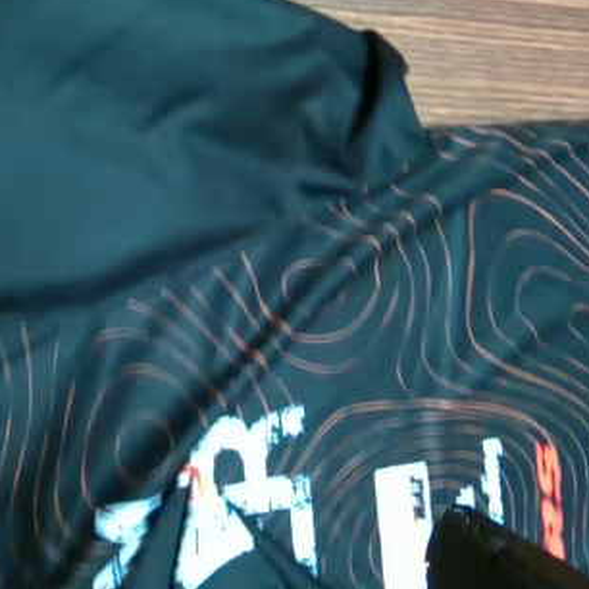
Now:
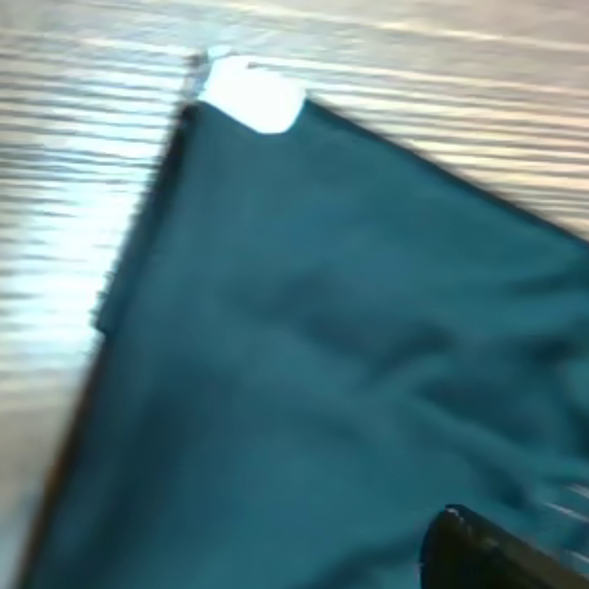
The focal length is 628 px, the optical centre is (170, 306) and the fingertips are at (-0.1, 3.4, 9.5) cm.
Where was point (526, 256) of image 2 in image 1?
[273, 25]
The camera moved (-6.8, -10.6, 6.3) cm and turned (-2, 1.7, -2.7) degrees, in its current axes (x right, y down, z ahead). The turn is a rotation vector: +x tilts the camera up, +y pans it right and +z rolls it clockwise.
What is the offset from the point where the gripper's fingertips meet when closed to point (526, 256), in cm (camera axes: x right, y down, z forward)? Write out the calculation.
Same point in image 1: (273, 25)
Lens distortion: small
With the camera's turn undone = (273, 25) rotated by (2, -1.7, 2.7) degrees = (269, 5)
Disparity in x = 269 − 526 = -257 px
Pixels from centre = 269 − 170 = 99 px
Depth = (focal length × move right − pixels from centre × move ahead) / disparity = (628 × (-6.8) − 99 × 6.3) / (-257) = (-4270.4 − 623.7) / (-257) = -4894.1 / (-257) = 19.0 cm
Right of the camera = (x − centre x) × depth / focal length = (526 − 170) × 19.0 / 628 = 10.8 cm
Down from the camera = (y − centre y) × depth / focal length = (256 − 306) × 19.0 / 628 = -1.5 cm
Offset = (right, down, depth) − fingertips = (10.8, -1.5, 19.0) − (-0.1, 3.4, 9.5) = (10.9, -4.9, 9.5) cm
Between the fingers? no
